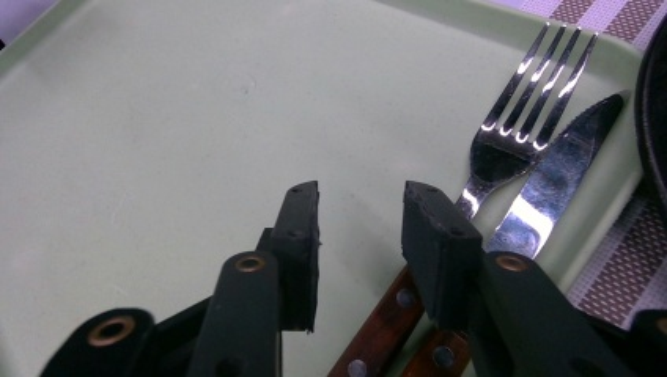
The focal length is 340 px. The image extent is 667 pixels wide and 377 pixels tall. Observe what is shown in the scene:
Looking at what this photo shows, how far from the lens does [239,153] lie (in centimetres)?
16.9

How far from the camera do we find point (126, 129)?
20.1cm

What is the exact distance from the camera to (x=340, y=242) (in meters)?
0.14

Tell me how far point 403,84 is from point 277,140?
6.5 cm

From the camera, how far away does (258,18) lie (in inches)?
8.23

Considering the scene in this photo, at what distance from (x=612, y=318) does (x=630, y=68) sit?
0.286 ft

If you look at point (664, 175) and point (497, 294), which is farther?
point (664, 175)

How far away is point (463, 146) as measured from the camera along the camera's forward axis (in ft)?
0.45

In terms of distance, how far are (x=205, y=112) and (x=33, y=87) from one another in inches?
6.51

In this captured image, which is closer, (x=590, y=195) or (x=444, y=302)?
(x=444, y=302)

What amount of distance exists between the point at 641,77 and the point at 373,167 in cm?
9.3

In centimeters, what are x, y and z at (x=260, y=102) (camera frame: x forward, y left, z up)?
(17.9, 3.8, 4.5)

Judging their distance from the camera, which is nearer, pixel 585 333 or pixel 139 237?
pixel 585 333

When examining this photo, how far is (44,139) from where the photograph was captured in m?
0.22

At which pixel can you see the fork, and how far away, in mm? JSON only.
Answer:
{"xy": [516, 118], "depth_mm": 133}

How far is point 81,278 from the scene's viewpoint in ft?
0.54

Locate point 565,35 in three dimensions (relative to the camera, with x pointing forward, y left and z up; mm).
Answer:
(133, -91, 60)

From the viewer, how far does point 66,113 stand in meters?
0.23
